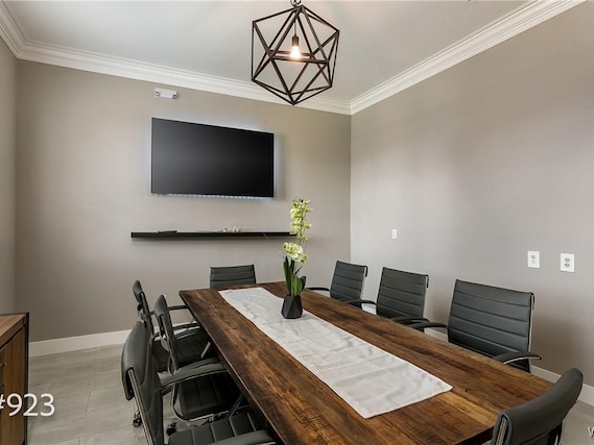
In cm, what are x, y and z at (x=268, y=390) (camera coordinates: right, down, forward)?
(-10, 59, 118)

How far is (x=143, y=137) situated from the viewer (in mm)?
3708

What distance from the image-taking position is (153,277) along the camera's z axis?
3746 millimetres

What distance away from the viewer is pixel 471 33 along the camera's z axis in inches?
118

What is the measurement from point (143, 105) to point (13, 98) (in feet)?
3.61

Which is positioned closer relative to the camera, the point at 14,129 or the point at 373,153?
the point at 14,129

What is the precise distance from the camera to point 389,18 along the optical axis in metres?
2.76

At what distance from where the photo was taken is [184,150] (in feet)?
12.5

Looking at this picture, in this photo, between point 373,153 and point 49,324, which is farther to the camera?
point 373,153

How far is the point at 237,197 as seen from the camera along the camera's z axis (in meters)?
4.15

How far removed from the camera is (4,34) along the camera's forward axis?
2868 millimetres

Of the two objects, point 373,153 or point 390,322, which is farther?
point 373,153

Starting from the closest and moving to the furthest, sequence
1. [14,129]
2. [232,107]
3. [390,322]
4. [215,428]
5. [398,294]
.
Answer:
[215,428] < [390,322] < [398,294] < [14,129] < [232,107]

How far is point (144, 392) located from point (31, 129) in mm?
3330

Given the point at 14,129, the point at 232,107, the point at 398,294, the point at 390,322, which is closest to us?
the point at 390,322

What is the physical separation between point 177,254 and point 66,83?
6.74ft

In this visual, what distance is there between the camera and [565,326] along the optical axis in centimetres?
247

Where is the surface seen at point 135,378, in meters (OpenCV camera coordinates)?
(-0.49, 0.48, 1.03)

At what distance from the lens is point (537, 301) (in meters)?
2.62

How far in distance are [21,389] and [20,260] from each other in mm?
1925

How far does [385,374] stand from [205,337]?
1.64 m

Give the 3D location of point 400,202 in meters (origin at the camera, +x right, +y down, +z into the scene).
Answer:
(1.23, -0.24, 3.95)

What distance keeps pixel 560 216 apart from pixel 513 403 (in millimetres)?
1994
